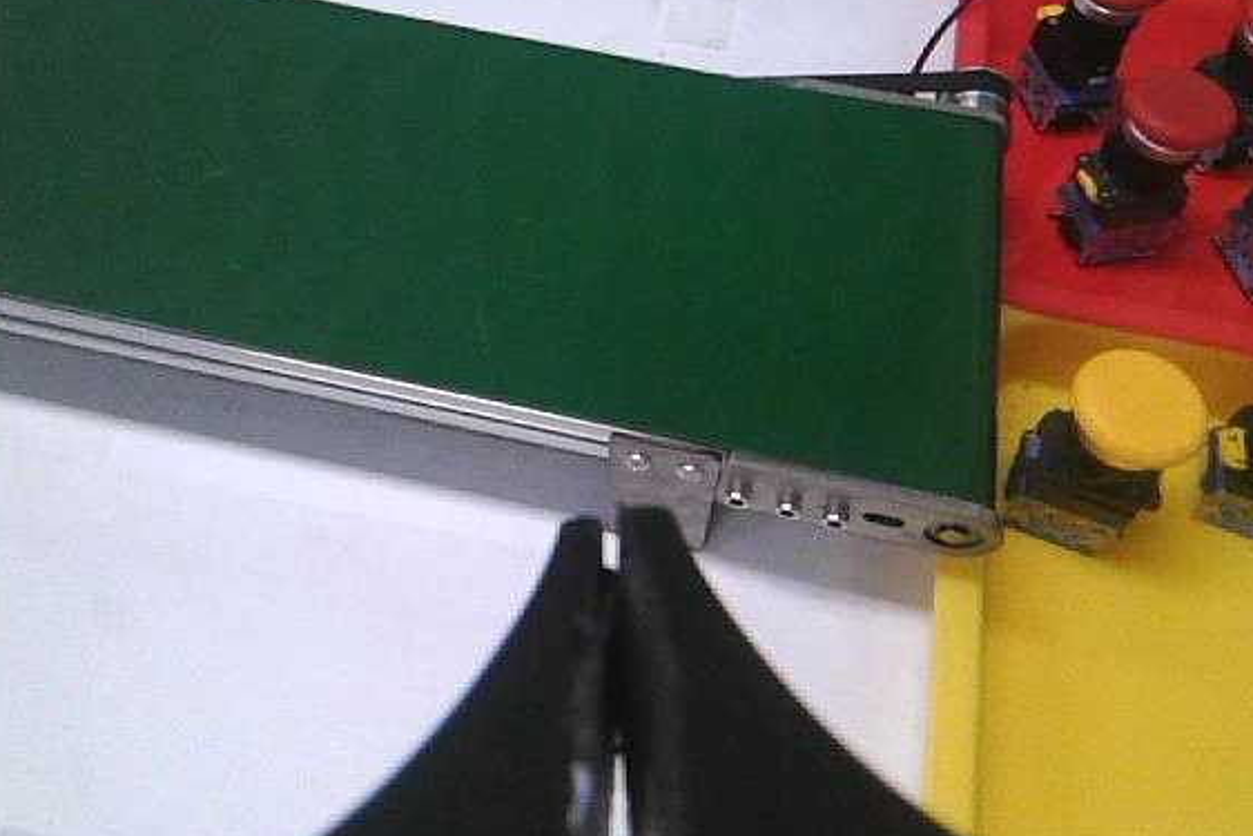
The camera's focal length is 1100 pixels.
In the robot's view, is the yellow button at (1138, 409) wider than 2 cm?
yep

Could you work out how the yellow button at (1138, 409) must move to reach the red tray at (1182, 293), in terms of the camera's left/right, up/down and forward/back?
7.2 cm right, then 3.4 cm up, then 11.5 cm forward

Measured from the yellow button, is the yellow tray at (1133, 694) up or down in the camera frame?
down

